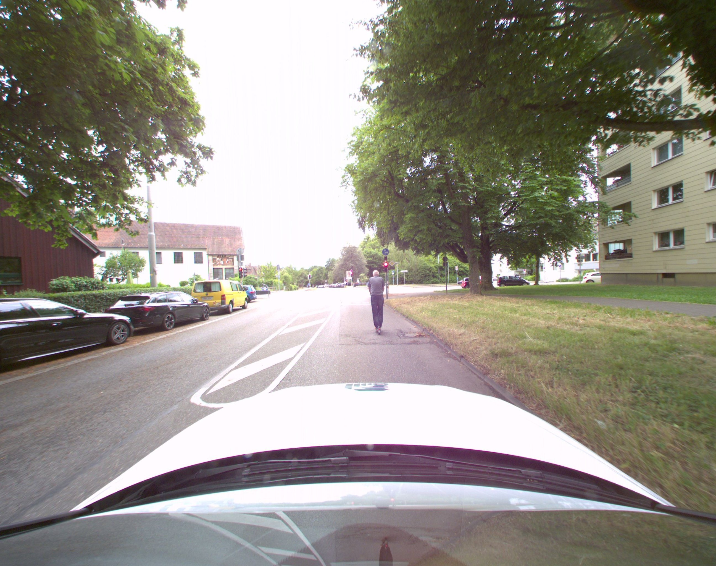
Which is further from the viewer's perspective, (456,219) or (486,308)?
(456,219)

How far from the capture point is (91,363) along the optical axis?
18.6ft

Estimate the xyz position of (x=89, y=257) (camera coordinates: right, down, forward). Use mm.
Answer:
(-15696, -1348, 15388)

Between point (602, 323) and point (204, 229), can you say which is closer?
point (602, 323)

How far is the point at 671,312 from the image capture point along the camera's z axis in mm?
7097

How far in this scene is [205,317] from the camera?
1269 centimetres

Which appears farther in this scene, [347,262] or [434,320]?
[347,262]

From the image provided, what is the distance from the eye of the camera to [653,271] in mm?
17252

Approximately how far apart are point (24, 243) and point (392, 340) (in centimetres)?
1947

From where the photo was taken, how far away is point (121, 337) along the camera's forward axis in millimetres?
7728

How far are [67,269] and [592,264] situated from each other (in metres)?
59.0

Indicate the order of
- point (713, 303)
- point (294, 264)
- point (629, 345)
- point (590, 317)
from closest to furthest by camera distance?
point (629, 345), point (590, 317), point (713, 303), point (294, 264)

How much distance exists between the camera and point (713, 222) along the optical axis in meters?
2.96

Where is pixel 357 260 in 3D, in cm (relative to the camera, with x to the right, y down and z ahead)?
(-128, -477, 6309)

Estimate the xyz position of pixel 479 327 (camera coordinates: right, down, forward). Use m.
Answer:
(2.79, 1.10, 6.45)

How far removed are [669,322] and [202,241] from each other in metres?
61.2

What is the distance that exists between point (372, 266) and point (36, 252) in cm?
6098

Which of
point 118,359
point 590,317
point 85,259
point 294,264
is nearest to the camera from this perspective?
point 118,359

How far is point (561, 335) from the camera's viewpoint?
207 inches

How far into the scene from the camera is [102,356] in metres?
6.24

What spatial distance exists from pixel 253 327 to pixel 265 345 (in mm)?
3249

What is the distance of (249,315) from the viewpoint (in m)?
13.9

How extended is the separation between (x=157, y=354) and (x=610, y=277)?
93.3 feet
